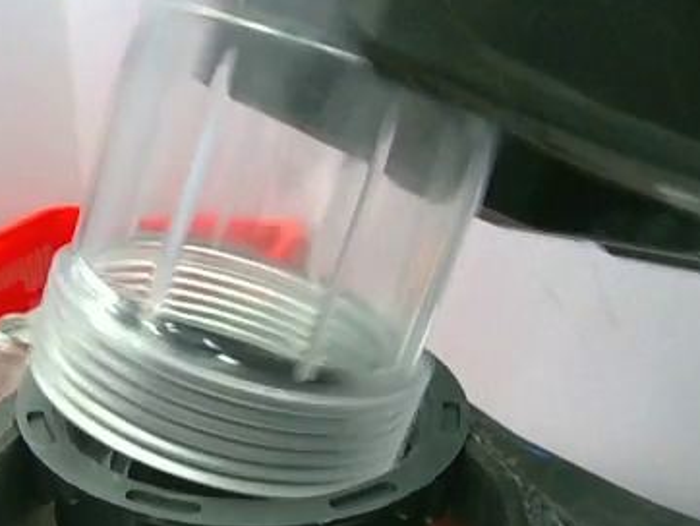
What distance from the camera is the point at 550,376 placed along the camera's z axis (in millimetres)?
763

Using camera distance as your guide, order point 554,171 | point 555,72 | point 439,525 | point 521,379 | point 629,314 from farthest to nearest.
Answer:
1. point 521,379
2. point 629,314
3. point 554,171
4. point 439,525
5. point 555,72

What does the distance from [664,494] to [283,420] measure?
0.770 meters

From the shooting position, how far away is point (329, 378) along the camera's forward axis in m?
0.097

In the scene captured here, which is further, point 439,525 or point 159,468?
point 439,525

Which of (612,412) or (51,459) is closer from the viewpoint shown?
(51,459)

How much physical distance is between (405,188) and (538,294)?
67.2 centimetres

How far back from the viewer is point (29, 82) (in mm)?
782

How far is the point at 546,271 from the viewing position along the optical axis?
73.1cm

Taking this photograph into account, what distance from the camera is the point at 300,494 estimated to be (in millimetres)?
95

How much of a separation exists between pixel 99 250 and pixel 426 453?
0.176 ft

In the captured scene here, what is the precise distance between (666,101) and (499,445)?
4.8 centimetres

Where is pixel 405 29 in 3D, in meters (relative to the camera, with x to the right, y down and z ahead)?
(0.005, -0.023, 0.078)

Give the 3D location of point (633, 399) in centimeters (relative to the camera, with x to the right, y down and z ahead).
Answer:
(26.4, 12.9, 74.5)

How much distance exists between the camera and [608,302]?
72.3 cm

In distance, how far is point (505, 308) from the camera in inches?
29.71

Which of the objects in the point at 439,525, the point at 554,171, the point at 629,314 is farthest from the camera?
the point at 629,314

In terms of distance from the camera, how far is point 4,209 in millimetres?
776

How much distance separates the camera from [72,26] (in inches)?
32.03

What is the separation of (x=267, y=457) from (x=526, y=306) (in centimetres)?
67.7

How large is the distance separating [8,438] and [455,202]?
6.8 cm

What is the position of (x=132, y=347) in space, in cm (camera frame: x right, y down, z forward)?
(-2.7, 1.1, 9.3)

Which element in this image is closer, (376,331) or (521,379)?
(376,331)
